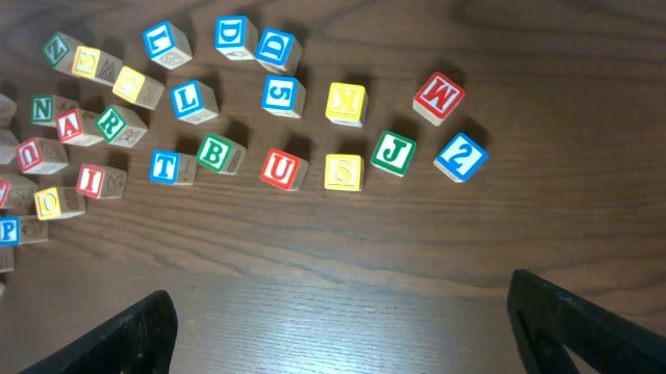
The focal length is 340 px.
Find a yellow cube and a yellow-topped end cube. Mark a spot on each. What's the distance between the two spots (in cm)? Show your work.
Yellow cube: pixel (343, 178), depth: about 28.7 cm
Yellow-topped end cube: pixel (348, 95), depth: about 28.8 cm
Gap in the image plane: about 7.1 cm
Depth gap = 28.8 - 28.7 = 0.1 cm
Distance = sqrt(gap in the image plane^2 + depth gap^2) = sqrt(7.1^2 + 0.1^2) = 7.1 cm
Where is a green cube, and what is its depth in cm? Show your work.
Location: (396, 147)
Edge pixels: (386, 170), (400, 136)
Apparent span = sqrt((400 - 386)^2 + (170 - 136)^2) = 37 px
Actual span: about 3.0 cm
Distance = focal length * actual span / apparent span = 340 * 3.0 / 37 = 27.6 cm
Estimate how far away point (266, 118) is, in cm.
33.5
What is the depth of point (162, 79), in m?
0.360
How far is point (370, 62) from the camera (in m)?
0.316
